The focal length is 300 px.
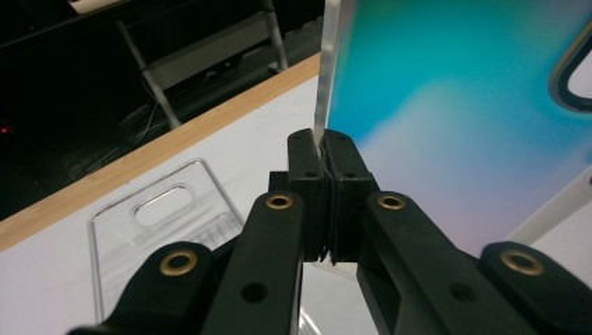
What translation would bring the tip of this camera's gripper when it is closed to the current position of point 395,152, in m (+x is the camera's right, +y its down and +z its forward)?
(0.035, -0.009, 0.024)

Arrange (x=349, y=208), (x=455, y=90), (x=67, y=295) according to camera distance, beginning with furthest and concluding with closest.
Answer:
(x=67, y=295), (x=455, y=90), (x=349, y=208)

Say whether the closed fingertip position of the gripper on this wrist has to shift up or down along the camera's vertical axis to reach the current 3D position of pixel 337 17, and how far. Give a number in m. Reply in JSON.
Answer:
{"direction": "up", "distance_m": 0.051}

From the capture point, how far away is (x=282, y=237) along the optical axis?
0.064m

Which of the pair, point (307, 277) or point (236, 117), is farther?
point (236, 117)

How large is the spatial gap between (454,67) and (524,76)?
22 mm

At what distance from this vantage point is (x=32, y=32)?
769 mm

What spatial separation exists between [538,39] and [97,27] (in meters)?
1.067

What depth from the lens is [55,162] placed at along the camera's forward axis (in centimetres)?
151.6

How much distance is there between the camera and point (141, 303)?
0.051 m

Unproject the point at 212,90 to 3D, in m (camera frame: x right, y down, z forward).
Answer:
(-0.536, -0.502, 1.952)

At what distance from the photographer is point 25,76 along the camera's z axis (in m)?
1.277

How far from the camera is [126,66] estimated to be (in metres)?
1.415

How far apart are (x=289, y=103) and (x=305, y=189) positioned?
366 millimetres

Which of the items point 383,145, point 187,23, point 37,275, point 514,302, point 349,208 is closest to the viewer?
point 514,302

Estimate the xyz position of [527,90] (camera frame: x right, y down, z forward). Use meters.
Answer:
(0.078, -0.026, 0.102)

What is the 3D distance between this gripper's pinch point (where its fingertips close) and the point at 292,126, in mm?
289

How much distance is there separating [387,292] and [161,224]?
0.295 meters

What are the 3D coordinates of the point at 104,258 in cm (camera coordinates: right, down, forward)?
(-19.2, 9.1, 30.1)

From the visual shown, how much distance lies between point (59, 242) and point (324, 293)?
0.300 meters

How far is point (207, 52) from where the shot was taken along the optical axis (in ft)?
5.443

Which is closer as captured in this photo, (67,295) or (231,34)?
(67,295)

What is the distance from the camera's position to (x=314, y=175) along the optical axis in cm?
8.7

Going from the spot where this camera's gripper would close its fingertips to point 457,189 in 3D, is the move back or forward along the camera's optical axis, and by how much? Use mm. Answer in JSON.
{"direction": "forward", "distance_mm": 35}

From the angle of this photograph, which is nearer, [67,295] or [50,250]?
[67,295]

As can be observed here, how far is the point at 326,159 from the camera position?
102mm
